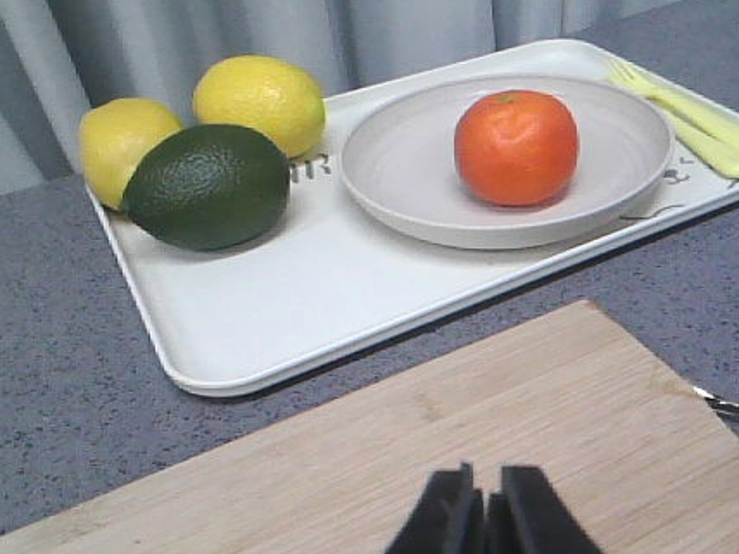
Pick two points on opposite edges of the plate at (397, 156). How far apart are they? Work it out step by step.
Physical size ≈ 19.1 cm
Opposite edges: (341, 162), (669, 162)
Size in the image = 669 − 341 = 328 px
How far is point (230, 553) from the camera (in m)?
0.295
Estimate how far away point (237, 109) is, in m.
0.512
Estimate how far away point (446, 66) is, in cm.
68.3
